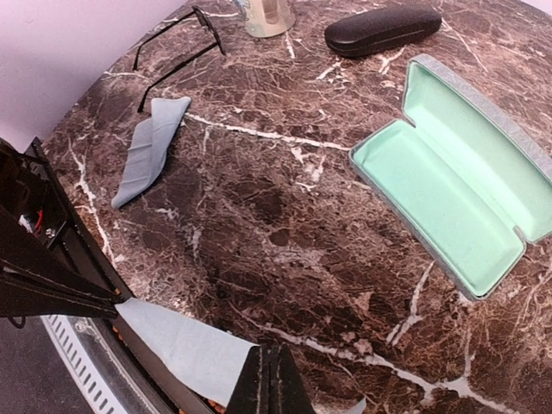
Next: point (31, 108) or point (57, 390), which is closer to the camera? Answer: point (57, 390)
